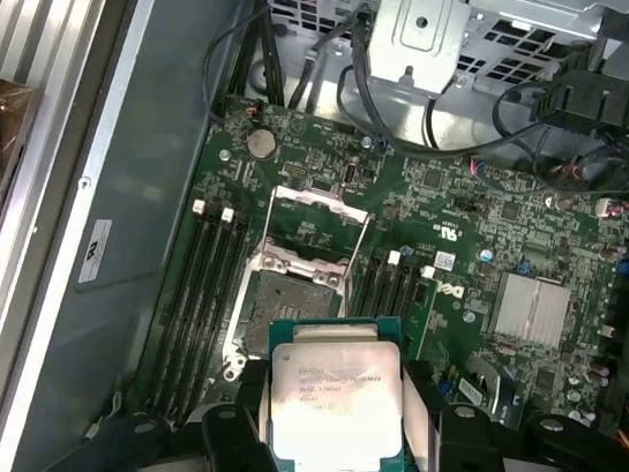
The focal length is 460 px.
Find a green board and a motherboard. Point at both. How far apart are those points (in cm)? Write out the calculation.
Green board: at (434, 215), depth ~ 32.1 cm
Motherboard: at (311, 223), depth ~ 32.2 cm
Offset in the image plane ~ 8.7 cm
Depth offset = 32.2 - 32.1 = 0.1 cm
Distance = sqrt(offset in the image plane**2 + depth offset**2) = sqrt(8.7**2 + 0.1**2) = 8.7 cm
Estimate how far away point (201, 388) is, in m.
0.31
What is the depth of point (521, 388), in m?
0.31
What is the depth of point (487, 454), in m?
0.09
